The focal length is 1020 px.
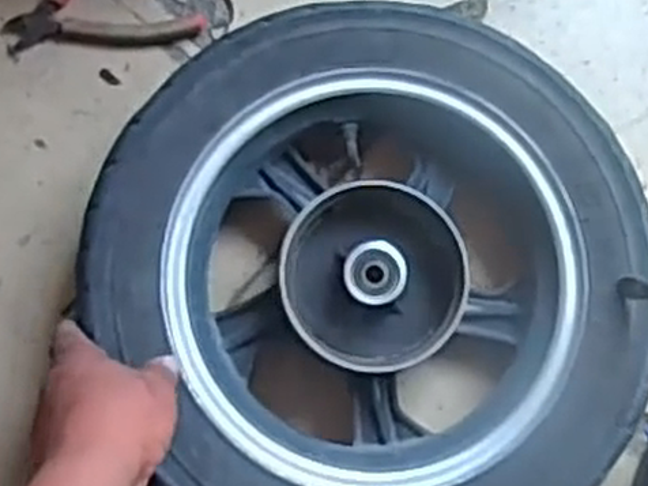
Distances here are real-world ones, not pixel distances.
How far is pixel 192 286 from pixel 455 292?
17.1cm

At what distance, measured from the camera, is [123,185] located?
25.43 inches

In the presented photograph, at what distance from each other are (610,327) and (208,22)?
1.187 ft

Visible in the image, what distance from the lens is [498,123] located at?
26.66 inches

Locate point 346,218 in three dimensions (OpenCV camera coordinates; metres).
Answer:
(0.016, -0.018, 0.701)

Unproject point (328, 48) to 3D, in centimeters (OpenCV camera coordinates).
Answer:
(0.3, -13.1, 67.3)

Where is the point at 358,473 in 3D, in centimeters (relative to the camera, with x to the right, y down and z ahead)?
(2.2, 14.1, 65.3)

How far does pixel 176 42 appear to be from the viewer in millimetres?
748

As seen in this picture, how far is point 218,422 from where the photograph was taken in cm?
63.8

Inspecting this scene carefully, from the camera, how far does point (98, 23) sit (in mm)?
745

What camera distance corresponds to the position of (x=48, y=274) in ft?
2.408

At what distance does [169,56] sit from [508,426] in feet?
1.174

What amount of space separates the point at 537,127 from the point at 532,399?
0.176m

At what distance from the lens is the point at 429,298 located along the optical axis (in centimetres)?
69.5

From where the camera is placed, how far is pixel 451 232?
0.674m

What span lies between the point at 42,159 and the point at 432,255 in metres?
0.290

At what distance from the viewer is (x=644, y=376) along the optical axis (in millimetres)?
655
